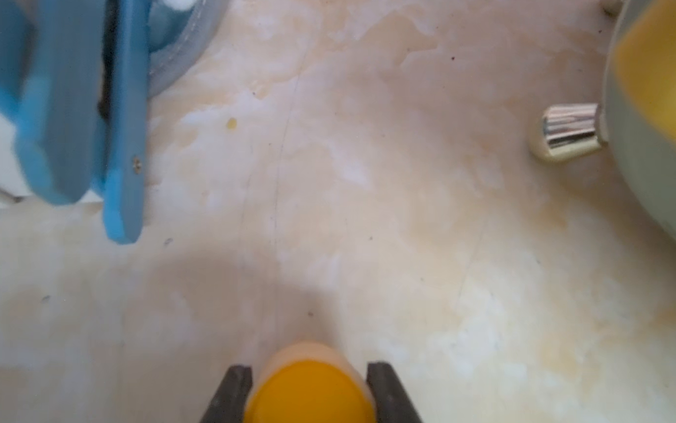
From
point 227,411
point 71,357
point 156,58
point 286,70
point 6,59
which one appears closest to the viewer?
point 6,59

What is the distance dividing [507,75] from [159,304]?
19.4 centimetres

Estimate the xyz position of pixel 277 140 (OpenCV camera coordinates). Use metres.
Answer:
(-0.027, -0.029, 0.142)

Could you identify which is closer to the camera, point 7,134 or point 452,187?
point 7,134

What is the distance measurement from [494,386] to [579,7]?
216mm

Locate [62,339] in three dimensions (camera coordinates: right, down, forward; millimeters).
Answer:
(-91, 40, 102)

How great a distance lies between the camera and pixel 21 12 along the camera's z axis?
0.058m

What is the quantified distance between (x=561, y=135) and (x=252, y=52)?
14.4 centimetres

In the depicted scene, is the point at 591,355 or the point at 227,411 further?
the point at 591,355

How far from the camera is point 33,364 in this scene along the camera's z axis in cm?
9.8

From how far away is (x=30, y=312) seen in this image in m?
0.102

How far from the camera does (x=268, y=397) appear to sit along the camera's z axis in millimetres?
78

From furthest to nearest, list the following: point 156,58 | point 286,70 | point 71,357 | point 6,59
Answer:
1. point 286,70
2. point 156,58
3. point 71,357
4. point 6,59

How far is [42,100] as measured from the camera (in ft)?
0.197

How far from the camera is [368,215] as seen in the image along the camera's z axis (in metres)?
0.140

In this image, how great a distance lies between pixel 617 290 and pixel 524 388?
0.063m

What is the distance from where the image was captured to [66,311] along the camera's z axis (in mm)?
104

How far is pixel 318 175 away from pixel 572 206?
11.9cm

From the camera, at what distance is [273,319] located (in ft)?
0.392

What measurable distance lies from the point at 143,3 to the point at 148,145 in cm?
5.5

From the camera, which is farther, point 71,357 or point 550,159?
point 550,159

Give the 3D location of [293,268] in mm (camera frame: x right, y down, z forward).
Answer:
(-18, 20, 127)

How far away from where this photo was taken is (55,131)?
6.3 cm
